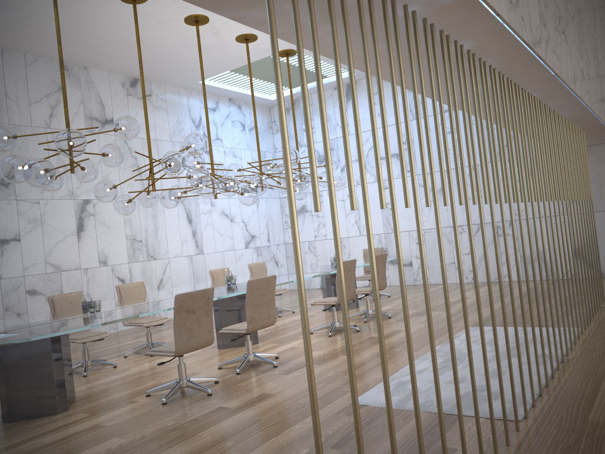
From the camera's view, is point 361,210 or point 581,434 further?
point 361,210

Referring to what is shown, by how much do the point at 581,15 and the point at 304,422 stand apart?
5644mm

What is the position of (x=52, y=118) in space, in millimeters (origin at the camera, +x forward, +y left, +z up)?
(9183, 4385, 1900)

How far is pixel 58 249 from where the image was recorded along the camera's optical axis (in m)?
9.05

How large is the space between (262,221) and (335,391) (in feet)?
29.9

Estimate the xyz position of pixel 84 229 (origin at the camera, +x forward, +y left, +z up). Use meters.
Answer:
(9.47, 3.94, -0.05)

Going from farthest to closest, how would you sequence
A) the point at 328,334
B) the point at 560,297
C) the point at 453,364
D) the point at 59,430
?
the point at 328,334, the point at 560,297, the point at 59,430, the point at 453,364

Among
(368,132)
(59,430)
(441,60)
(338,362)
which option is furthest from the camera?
(368,132)

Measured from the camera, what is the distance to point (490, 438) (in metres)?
3.29

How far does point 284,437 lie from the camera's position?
3.70 meters

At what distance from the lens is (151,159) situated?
621 cm

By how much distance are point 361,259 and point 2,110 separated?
6638mm

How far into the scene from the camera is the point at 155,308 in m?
5.30

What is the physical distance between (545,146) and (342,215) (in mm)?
8185

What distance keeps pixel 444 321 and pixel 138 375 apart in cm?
410

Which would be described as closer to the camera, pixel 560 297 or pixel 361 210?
pixel 560 297

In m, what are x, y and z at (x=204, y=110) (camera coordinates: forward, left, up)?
(12.24, 2.30, 2.71)

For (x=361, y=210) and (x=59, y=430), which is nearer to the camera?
(x=59, y=430)

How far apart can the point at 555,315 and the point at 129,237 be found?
7551mm

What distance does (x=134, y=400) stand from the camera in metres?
5.05

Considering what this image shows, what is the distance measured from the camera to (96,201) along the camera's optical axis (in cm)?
971

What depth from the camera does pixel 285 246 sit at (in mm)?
14210

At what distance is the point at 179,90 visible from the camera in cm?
1167
